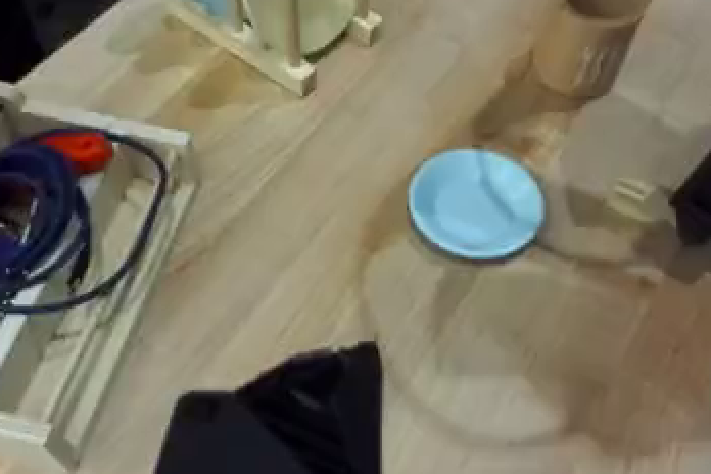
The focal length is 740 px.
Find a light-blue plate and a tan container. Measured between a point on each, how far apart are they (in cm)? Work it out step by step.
Light-blue plate: at (475, 191), depth ≈ 44.8 cm
Tan container: at (583, 45), depth ≈ 46.3 cm
Offset in the image plane ≈ 11.5 cm
Depth offset = 46.3 − 44.8 = 1.5 cm
Straight-line distance = √(offset in the image plane² + depth offset²) = √(11.5² + 1.5²) = 11.6 cm
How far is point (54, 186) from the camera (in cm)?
36.4
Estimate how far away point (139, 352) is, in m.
0.38
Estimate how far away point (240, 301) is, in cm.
40.2
